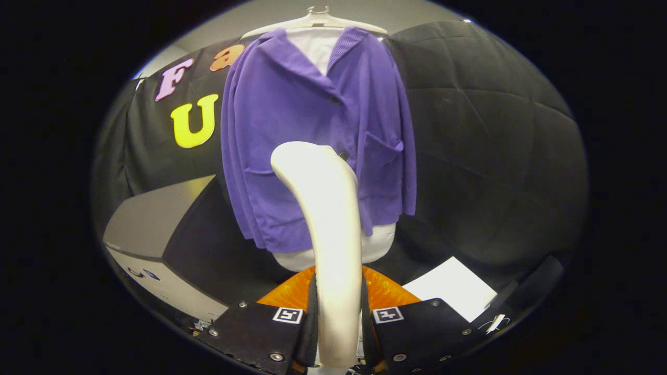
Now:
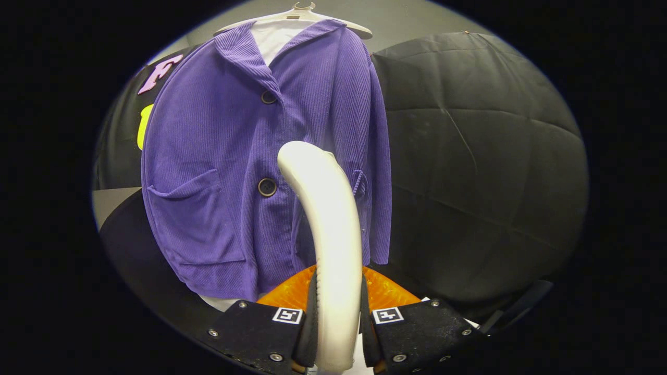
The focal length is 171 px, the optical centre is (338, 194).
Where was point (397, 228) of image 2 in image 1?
[427, 189]
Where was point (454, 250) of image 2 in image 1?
[475, 207]
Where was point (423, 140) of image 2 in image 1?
[444, 114]
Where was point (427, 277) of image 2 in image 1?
[453, 237]
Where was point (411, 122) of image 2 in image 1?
[434, 99]
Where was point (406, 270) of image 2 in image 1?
[435, 228]
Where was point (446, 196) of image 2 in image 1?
[466, 159]
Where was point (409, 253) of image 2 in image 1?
[437, 211]
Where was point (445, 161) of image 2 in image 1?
[463, 130]
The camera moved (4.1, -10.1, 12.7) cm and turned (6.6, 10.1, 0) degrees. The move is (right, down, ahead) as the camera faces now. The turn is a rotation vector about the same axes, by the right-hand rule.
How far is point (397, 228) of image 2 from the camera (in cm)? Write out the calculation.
In image 1: (427, 189)
Lens distortion: too large to triangulate
Depth by eye ≈ 67.0 cm
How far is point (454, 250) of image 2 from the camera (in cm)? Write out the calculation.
In image 1: (475, 207)
Lens distortion: too large to triangulate
Depth by eye ≈ 45.4 cm
